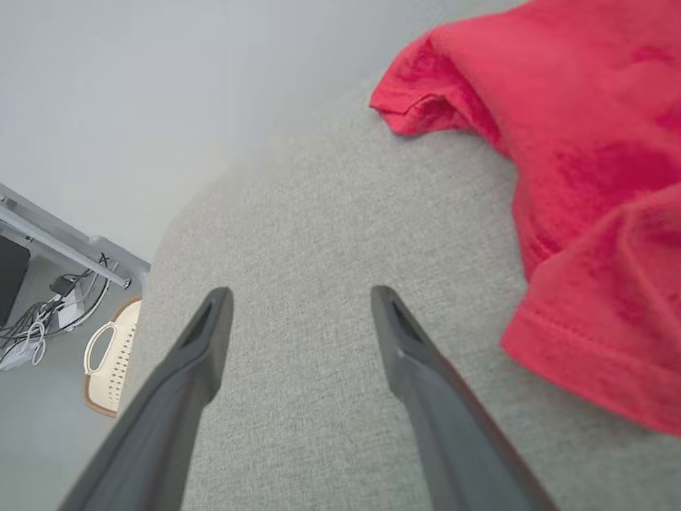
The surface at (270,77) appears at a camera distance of 59 cm.
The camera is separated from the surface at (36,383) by 104 cm.
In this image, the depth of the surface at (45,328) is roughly 118 cm.
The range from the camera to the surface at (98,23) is 48 cm.
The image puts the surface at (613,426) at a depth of 11 cm.
